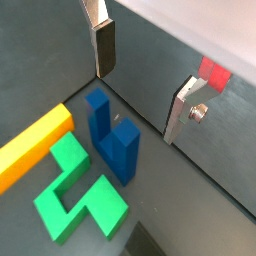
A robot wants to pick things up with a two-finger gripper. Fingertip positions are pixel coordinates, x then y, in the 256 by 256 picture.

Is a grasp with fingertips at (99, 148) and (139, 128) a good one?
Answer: Yes

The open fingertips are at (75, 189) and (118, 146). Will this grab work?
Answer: No

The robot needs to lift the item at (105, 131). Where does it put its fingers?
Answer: [[87, 137], [118, 107]]

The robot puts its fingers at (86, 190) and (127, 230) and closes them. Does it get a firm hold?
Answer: Yes

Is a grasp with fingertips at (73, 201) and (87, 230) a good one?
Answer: Yes

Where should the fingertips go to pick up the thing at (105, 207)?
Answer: [[42, 233], [69, 202]]

